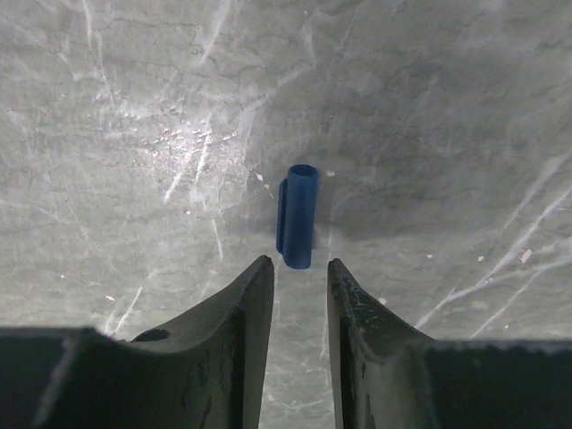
What depth would a depth sensor at the camera report for point (x=251, y=189) (cm)? No need to be exact.
Answer: 15 cm
From this vantage point, how far off is the blue cap @ (x=298, y=216) (cm)? No need to be exact.
Answer: 15 cm
Work out how far point (x=350, y=90) is from the camera's viewpoint. Measure in cm. No need to be exact.
Answer: 13 cm
Point (x=276, y=37): less than 6 cm from camera?
Answer: nope
How far is point (x=186, y=142) from where the picture was taken (cm)? No need to be exact.
Answer: 14 cm
In this picture, how far from the camera is point (x=174, y=206) (cm)? No need to be exact.
Answer: 16 cm
